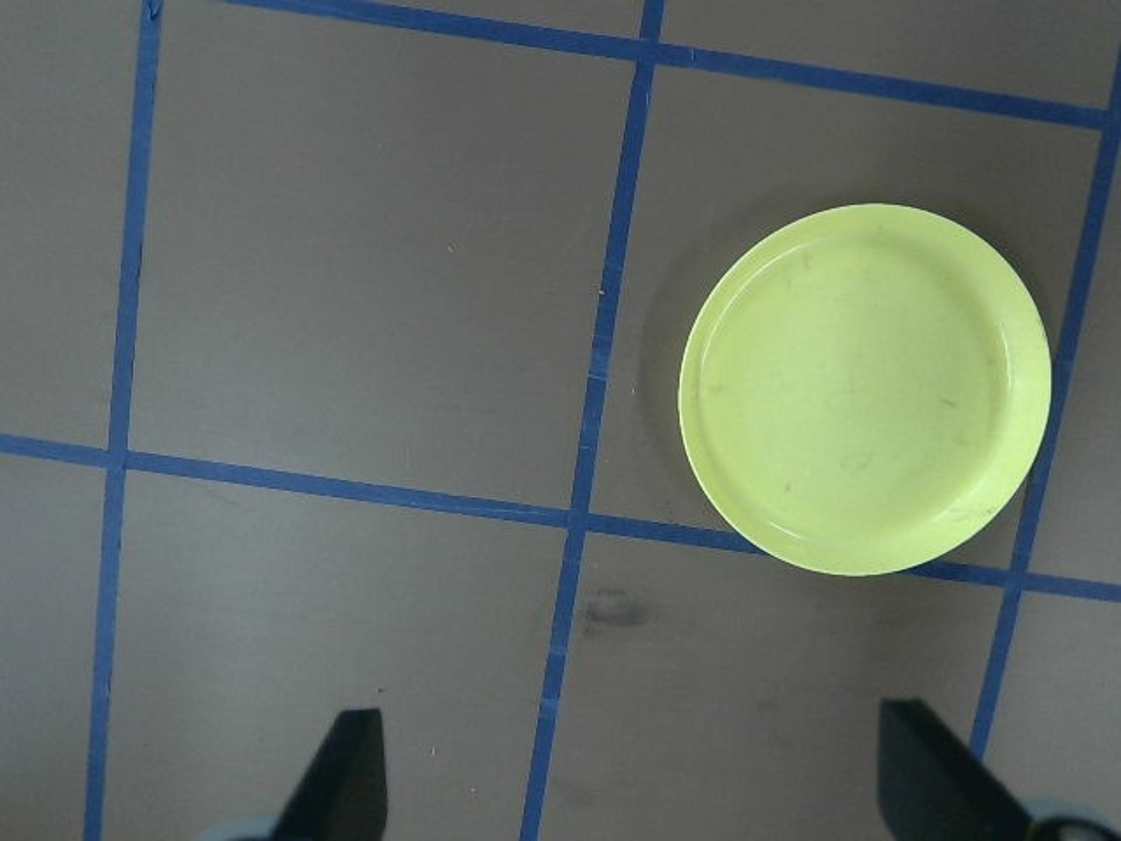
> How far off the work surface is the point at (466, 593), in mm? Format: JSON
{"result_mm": 0}
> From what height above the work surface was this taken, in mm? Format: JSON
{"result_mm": 419}
